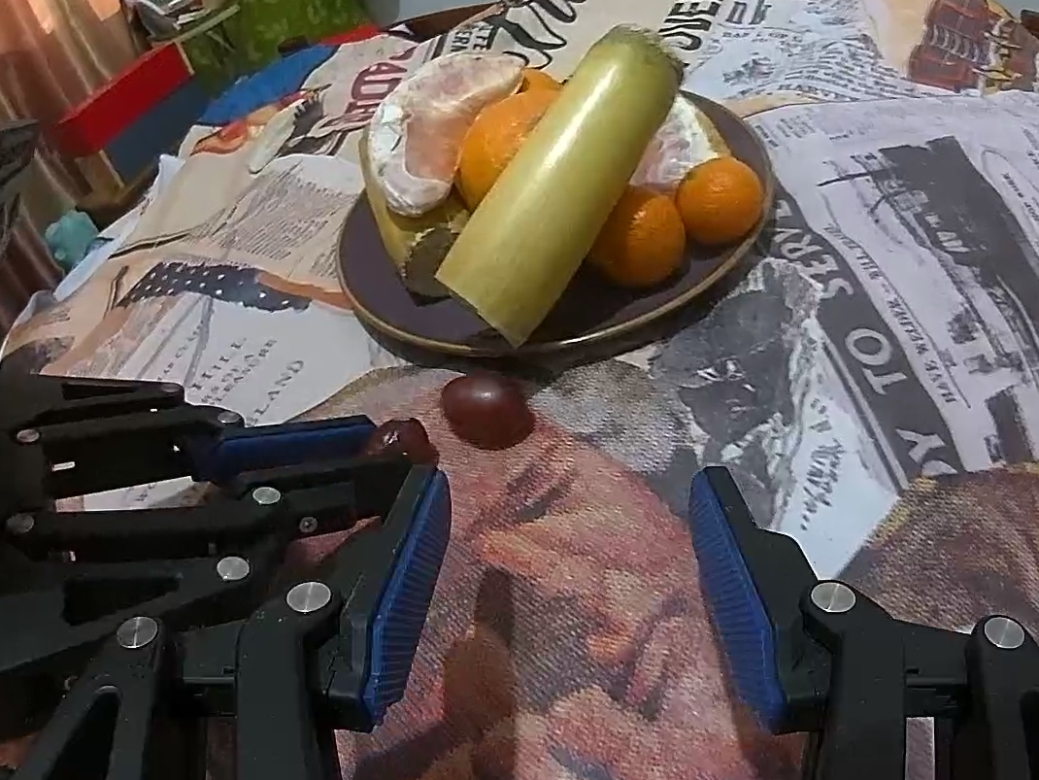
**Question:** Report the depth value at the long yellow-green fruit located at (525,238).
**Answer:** 17.3 centimeters

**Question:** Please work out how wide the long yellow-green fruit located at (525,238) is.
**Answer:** 3.4 centimeters

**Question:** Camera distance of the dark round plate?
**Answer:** 20.9 centimeters

